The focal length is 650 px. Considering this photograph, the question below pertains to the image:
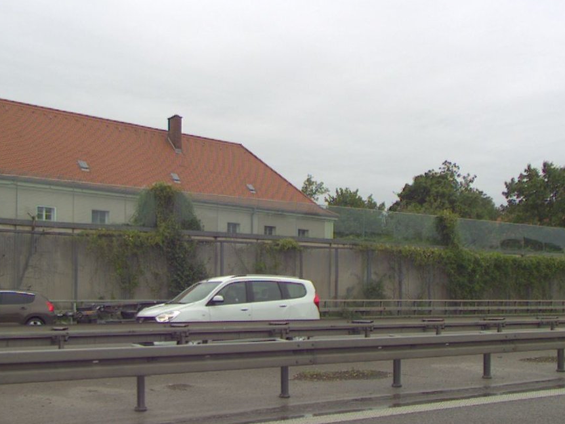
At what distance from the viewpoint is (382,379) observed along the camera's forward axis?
368 inches

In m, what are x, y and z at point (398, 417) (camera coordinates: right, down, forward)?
(1.20, 2.07, 6.78)

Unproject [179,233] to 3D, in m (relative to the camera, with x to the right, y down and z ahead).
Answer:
(-4.93, 1.01, 30.33)

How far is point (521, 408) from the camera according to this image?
748 cm

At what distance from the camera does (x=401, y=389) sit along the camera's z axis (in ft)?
27.4

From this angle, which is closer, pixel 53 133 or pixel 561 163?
pixel 53 133

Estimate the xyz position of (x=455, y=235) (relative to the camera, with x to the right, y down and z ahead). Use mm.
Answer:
(10905, 1580, 42903)

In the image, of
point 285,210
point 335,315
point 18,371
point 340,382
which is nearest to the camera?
point 18,371

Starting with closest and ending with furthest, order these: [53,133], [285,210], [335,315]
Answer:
[335,315] → [53,133] → [285,210]

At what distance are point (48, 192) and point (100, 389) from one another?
27.4 m

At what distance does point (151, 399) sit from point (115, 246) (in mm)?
22657

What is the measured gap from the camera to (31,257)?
2663 cm

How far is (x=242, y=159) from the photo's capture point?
47705mm

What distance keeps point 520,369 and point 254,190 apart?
114 ft

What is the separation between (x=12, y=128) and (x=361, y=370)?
31.0m

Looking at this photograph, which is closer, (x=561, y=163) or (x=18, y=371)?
(x=18, y=371)

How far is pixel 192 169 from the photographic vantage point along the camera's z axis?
42.7 metres

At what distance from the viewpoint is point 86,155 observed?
3722 cm

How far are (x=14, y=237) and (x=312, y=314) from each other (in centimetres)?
1792

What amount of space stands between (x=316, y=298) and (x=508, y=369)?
207 inches

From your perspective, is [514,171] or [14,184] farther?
[514,171]

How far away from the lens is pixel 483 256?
1697 inches

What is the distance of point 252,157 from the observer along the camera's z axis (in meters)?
48.8
